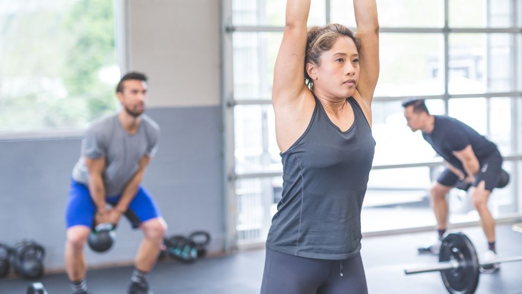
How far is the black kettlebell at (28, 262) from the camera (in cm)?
435.9
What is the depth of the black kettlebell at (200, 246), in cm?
489.8
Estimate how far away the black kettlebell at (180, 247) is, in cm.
476.6
